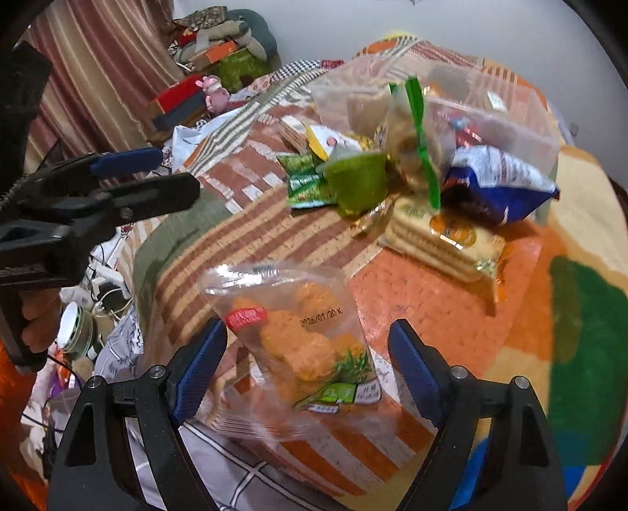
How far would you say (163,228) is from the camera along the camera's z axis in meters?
0.217

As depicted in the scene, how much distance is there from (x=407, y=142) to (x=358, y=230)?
6.5cm

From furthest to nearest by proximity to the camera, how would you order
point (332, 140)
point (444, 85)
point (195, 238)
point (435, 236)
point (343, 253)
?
point (444, 85), point (195, 238), point (332, 140), point (343, 253), point (435, 236)

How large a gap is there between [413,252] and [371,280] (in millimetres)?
29

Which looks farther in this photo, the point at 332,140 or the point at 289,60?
the point at 289,60

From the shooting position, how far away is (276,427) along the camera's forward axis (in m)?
0.102

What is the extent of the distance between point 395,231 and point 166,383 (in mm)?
132

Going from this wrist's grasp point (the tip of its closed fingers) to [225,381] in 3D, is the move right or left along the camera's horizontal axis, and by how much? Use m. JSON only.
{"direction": "left", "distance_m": 0.047}

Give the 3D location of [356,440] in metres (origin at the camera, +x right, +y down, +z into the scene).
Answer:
(0.024, 0.086, 0.092)

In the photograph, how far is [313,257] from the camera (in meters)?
0.154

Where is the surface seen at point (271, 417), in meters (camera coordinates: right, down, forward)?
(-0.018, 0.080, 0.104)

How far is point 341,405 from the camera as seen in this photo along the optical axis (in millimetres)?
97

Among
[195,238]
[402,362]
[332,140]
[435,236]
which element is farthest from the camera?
[195,238]

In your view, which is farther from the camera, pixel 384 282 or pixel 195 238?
pixel 195 238

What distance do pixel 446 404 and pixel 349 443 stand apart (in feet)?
0.199

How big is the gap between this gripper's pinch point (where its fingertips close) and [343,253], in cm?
5.1

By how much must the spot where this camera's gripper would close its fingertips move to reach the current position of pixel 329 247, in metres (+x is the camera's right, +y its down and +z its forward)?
(0.014, -0.045, 0.026)

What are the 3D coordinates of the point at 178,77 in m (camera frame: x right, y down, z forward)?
(-0.924, -1.319, 1.183)

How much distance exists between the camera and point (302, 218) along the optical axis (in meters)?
0.176

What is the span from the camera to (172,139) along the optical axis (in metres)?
0.669

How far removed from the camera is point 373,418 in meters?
0.095

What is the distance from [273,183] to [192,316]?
0.133 m

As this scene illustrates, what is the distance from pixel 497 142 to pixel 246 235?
20.9 centimetres

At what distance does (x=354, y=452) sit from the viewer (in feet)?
0.290

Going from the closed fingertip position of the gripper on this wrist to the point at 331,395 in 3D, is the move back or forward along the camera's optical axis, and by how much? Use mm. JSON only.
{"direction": "back", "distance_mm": 32}

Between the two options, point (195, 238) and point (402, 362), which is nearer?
point (402, 362)

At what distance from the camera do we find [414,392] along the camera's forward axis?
0.074 m
